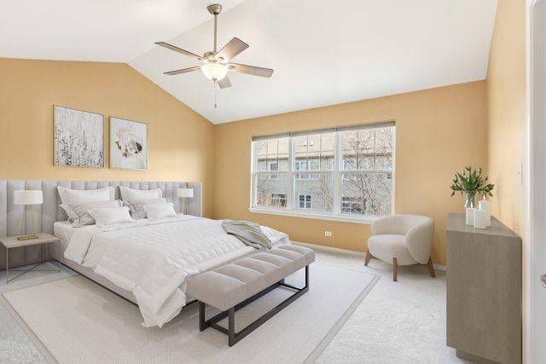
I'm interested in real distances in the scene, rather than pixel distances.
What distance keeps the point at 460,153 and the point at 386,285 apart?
2062 mm

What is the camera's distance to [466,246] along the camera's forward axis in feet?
6.10

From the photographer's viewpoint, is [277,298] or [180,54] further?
[180,54]

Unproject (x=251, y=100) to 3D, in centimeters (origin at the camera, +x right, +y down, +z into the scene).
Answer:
(-40, -152, 503)

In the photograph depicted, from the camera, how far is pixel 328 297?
9.44 feet

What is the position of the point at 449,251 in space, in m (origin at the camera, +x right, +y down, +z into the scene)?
(1.25, 0.49, 1.92)

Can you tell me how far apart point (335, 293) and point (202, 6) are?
135 inches

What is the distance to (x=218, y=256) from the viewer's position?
107 inches

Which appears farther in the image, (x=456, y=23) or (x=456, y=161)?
(x=456, y=161)

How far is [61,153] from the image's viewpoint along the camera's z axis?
396cm

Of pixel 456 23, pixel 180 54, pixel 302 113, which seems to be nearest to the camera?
pixel 456 23

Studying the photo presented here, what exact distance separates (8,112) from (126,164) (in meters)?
1.60

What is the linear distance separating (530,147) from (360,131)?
10.6 ft

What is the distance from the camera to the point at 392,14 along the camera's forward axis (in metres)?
2.79

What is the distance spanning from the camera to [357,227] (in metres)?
4.48

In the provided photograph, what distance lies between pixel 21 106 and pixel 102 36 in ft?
4.91

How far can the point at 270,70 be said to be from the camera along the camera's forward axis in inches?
107

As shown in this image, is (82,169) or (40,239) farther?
(82,169)

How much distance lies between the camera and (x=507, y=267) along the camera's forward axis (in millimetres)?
1728

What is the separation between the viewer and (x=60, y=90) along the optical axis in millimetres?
3926

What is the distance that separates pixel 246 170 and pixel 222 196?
917 millimetres

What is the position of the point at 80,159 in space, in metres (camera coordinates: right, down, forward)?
(-2.95, -0.34, 4.15)

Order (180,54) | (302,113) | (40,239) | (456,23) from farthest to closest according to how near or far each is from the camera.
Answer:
(302,113) > (180,54) > (40,239) > (456,23)
